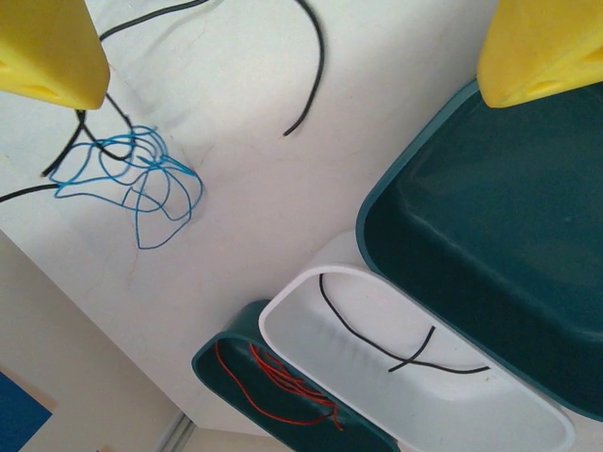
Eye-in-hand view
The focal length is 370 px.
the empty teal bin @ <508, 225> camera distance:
26 cm
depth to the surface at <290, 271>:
38 cm
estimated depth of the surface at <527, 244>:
26 cm
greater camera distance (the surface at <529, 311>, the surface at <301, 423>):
The surface at <301, 423>
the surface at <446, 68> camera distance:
22 cm
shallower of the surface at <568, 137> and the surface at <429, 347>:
The surface at <568, 137>
